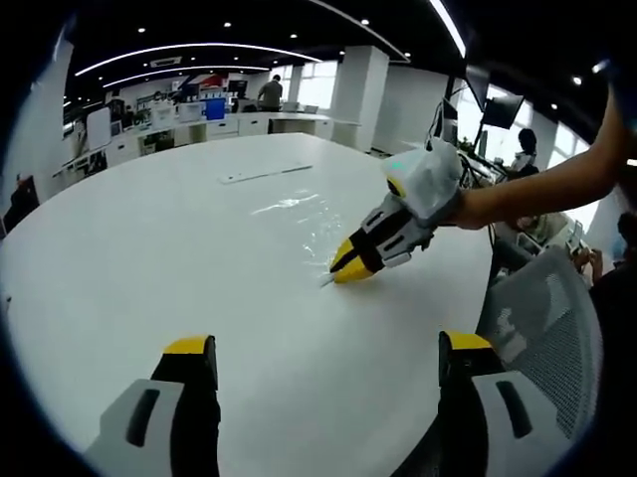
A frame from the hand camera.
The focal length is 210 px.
The distance of the spot at pixel 246,304 from the round white table located at 149,258 is about 18.6 cm.
The spot at pixel 179,92 and the spot at pixel 318,111 are 387.0 cm apart.
The distance from the camera to the spot at pixel 318,111 is 486.8 cm.
Measured from the camera, the spot at pixel 472,152 is 139.1 cm away.
The distance between the lens and the round white table located at 149,258 is 24.2 cm.
